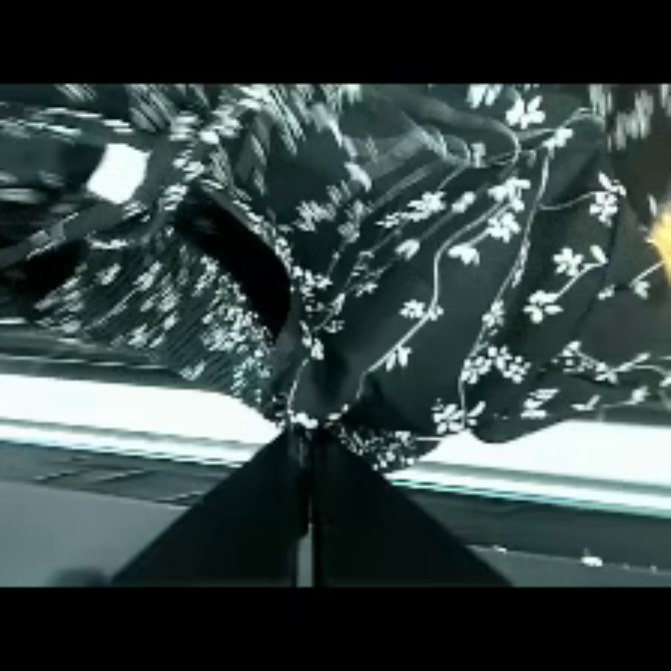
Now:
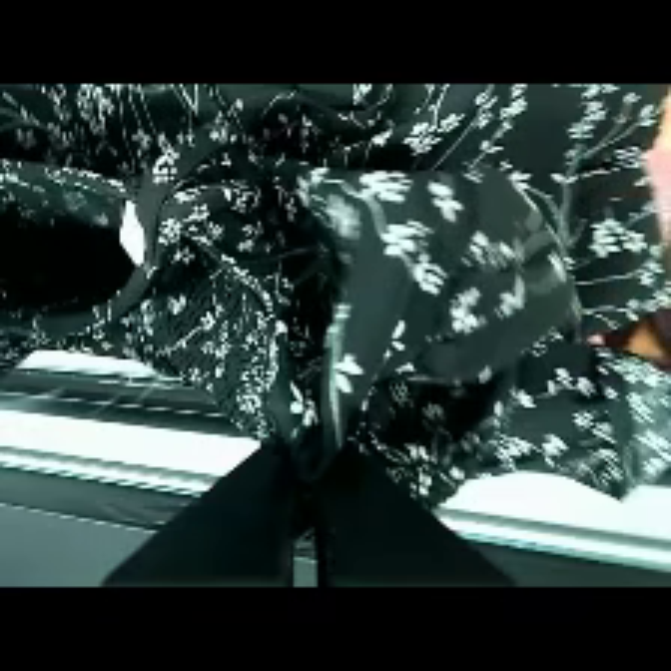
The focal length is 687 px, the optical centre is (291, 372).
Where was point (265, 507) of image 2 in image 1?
on the gripper
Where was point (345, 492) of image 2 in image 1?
on the gripper
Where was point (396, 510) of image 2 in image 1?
on the gripper
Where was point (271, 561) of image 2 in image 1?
on the gripper
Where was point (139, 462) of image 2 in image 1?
[31, 418]
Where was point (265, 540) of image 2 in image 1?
on the gripper
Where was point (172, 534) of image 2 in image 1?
on the gripper
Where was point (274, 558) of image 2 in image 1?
on the gripper
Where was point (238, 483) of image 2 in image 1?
on the gripper
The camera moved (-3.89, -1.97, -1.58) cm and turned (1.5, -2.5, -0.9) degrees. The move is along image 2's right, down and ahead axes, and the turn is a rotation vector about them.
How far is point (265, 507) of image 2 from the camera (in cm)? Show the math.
Same point in image 1: it moves with the camera, so can't triangulate
Estimated depth ~ 11.4 cm
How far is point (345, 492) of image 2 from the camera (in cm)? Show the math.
Same point in image 1: it moves with the camera, so can't triangulate
Estimated depth ~ 12.4 cm
